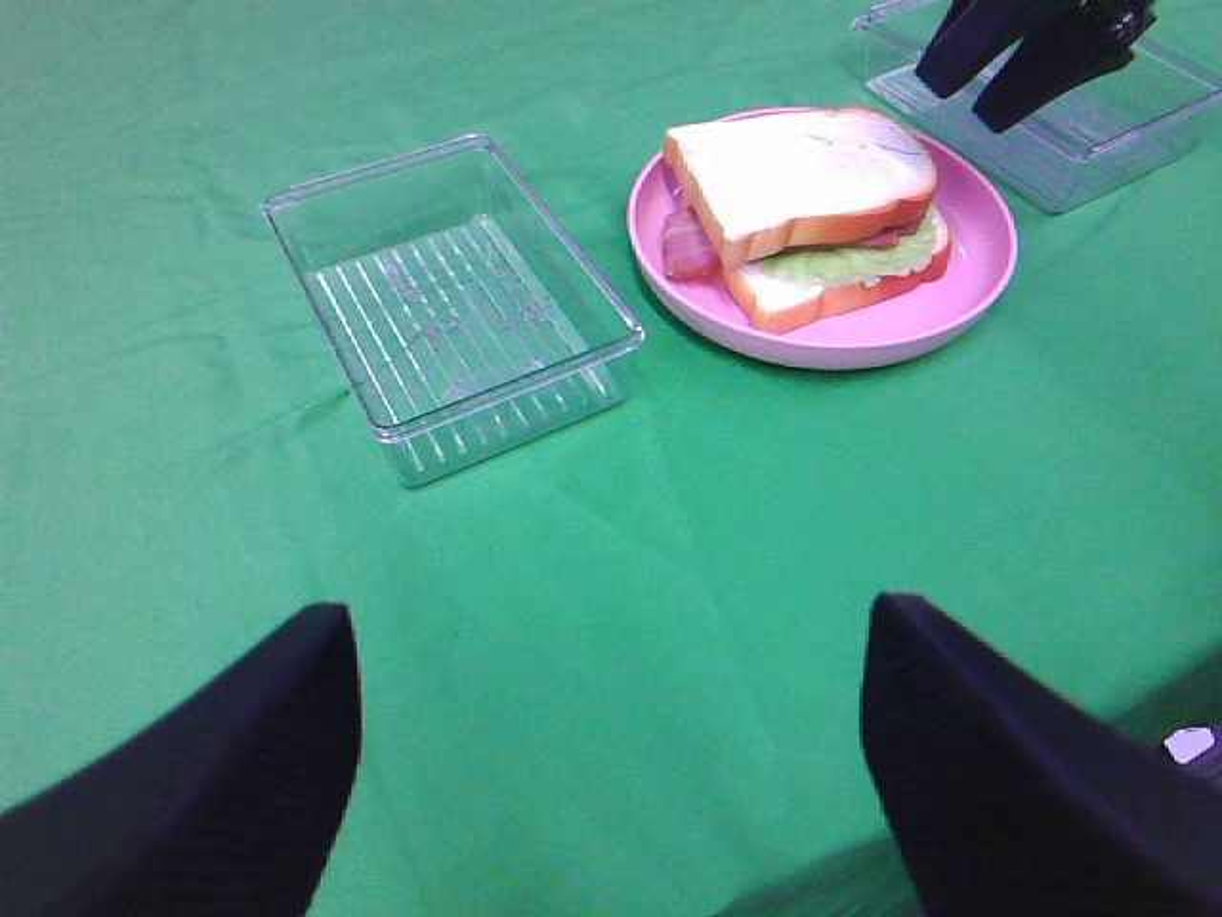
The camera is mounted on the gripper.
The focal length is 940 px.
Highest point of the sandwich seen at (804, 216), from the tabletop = 2.3 inches
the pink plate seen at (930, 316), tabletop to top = 1.2 inches
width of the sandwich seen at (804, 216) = 5.7 inches
